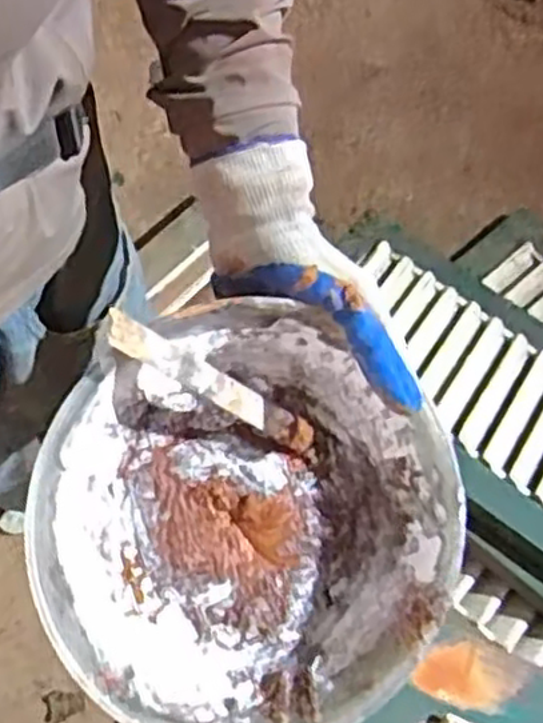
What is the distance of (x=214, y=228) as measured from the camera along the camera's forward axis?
1.532ft

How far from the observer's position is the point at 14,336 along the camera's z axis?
499 mm

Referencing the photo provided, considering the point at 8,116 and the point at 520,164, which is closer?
the point at 8,116

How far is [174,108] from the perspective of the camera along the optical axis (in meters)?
0.450

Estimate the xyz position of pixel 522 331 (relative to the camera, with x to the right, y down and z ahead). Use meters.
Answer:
(0.362, -0.045, 1.286)

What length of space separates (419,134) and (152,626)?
1.254 m

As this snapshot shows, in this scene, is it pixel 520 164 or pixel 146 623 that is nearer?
pixel 146 623

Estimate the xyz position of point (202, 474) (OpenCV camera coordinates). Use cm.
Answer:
(-3.8, 6.2, 48.0)

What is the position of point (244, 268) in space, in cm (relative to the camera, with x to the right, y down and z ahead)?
(-1.4, -4.9, 45.4)

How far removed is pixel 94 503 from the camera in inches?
18.42

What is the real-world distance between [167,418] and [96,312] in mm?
127

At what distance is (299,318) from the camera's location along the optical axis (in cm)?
44.8

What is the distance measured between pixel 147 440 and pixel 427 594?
166 millimetres

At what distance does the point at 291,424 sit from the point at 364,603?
0.102 metres

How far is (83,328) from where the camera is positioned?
0.575 metres

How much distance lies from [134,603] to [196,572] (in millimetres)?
37

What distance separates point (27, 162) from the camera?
0.437 meters

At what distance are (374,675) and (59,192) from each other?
292 mm

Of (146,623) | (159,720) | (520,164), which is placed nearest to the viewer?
(159,720)

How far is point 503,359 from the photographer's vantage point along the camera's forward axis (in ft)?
4.211

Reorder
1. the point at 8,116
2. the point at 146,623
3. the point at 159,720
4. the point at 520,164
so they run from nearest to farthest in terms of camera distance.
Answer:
the point at 8,116 → the point at 159,720 → the point at 146,623 → the point at 520,164

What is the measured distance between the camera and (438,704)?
0.595 metres

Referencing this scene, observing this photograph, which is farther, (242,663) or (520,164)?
(520,164)
